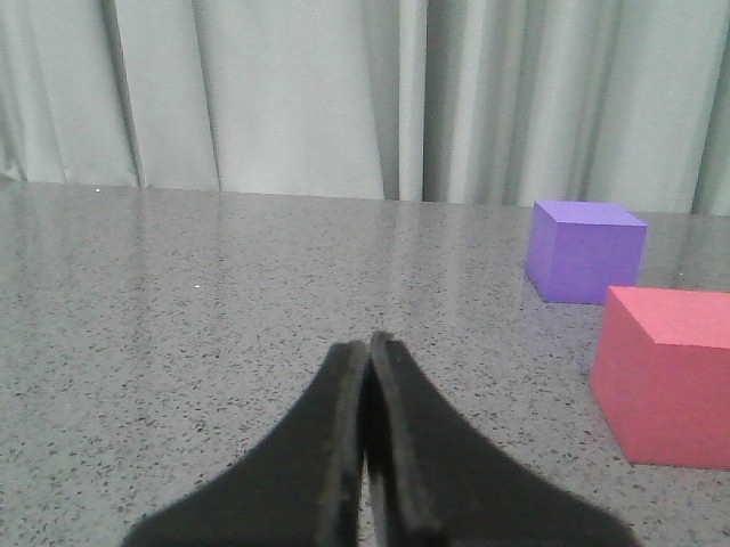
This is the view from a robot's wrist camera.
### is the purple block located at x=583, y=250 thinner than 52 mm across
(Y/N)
N

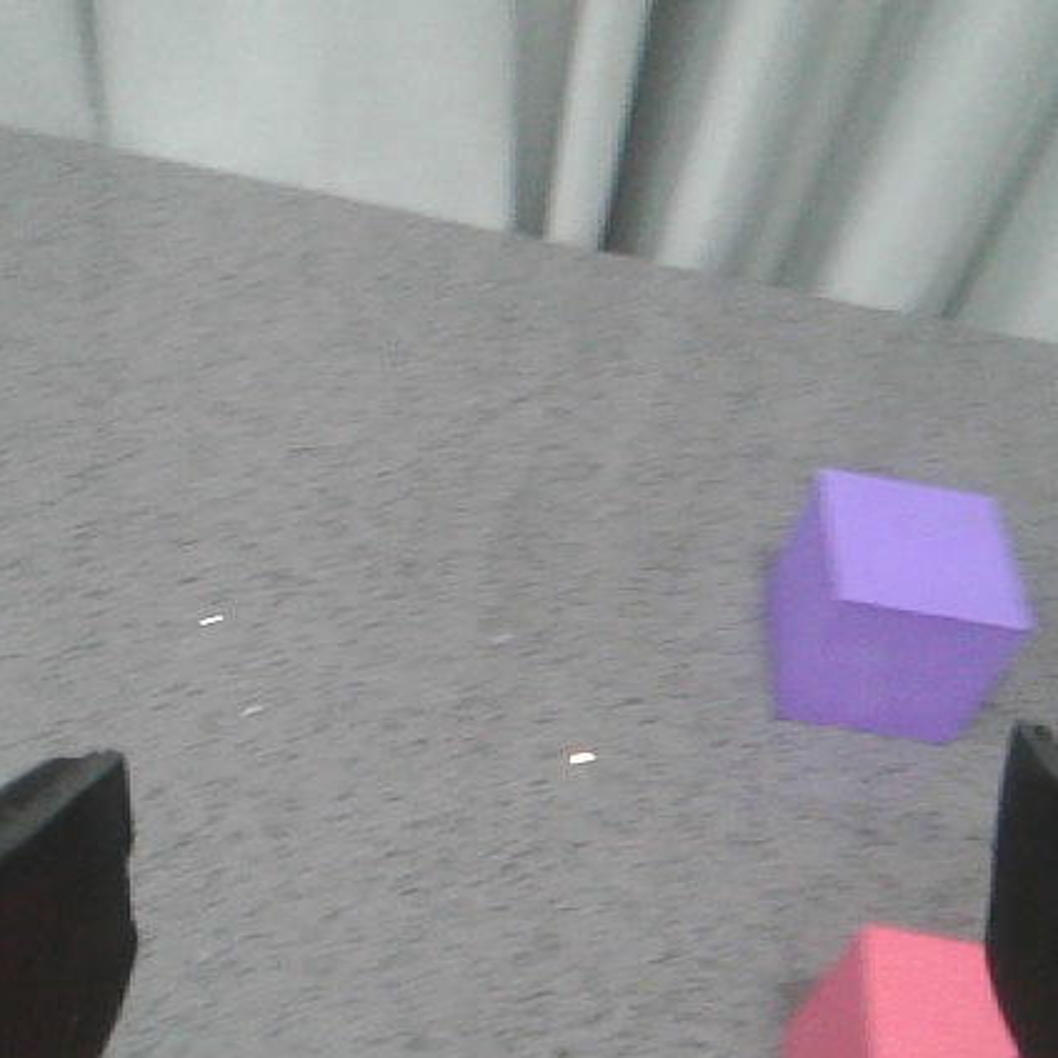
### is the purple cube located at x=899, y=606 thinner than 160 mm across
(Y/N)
Y

